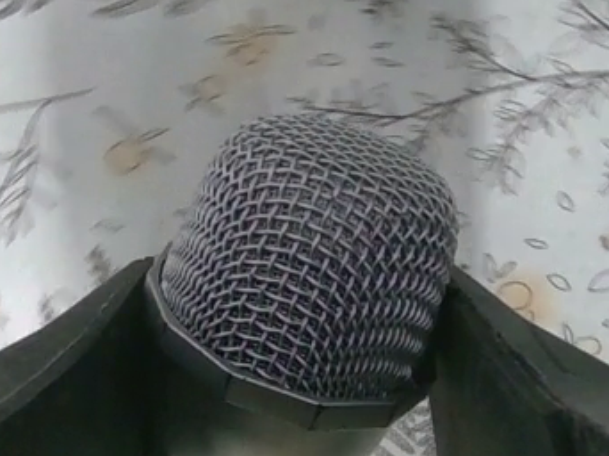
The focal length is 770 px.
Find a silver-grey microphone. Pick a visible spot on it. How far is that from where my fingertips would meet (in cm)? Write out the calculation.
Where the fingertips would meet: pixel (289, 274), depth ≈ 14.9 cm
Silver-grey microphone: pixel (300, 276), depth ≈ 11.8 cm
Ahead = object depth - fingertip depth = 11.8 - 14.9 = -3.1 cm
Right of the fingertips ≈ 0.2 cm
Down from the fingertips ≈ -0.3 cm
Total distance = √(ahead² + right² + down²) = √((-3.1)² + 0.2² + (-0.3)²) = 3.1 cm
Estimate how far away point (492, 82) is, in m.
0.191
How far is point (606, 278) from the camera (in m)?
0.198
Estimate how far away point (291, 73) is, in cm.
19.1
